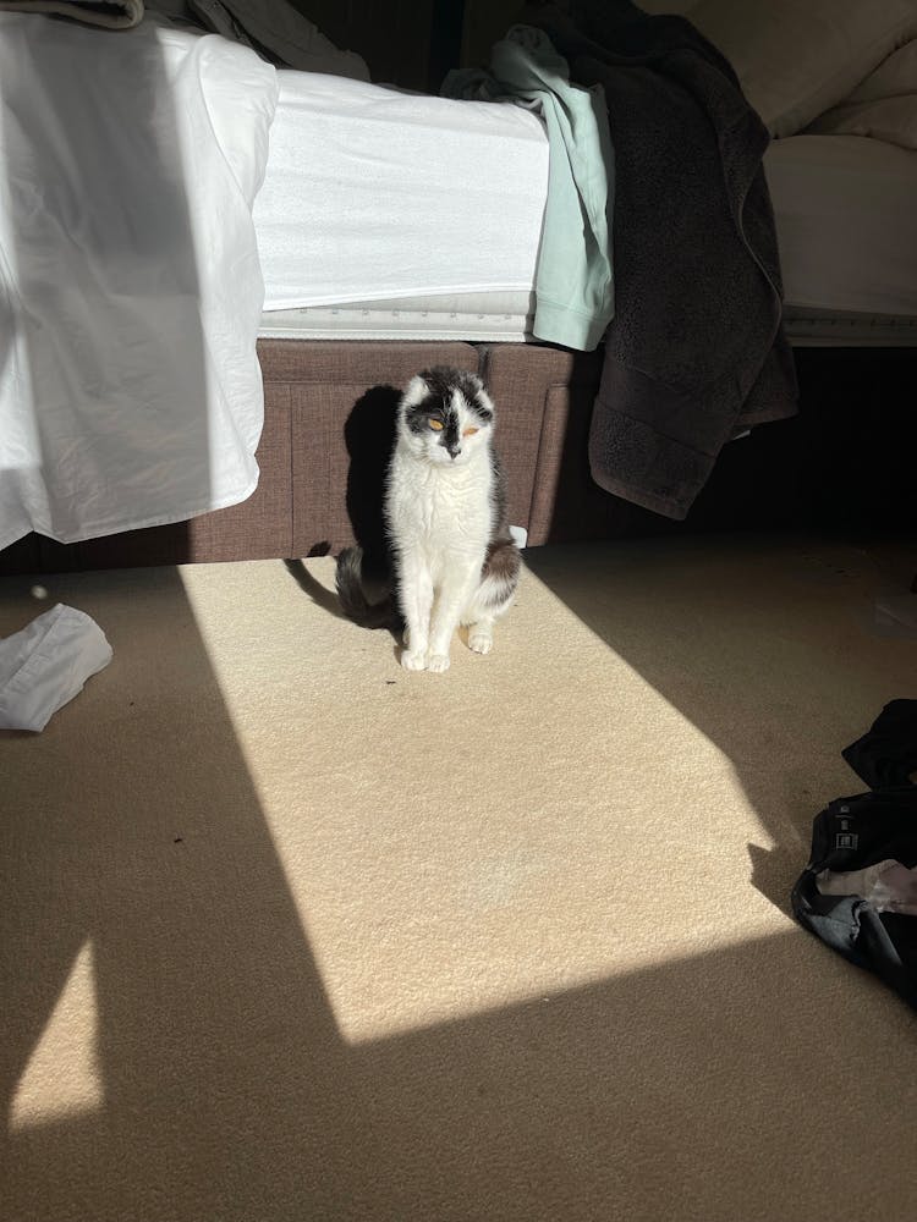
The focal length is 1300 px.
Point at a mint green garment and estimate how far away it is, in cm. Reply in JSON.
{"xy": [566, 182], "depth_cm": 177.3}
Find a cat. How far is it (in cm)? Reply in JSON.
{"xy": [439, 524], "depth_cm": 164.7}
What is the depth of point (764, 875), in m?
1.429
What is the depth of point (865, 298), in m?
1.964
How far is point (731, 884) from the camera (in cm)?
141.5
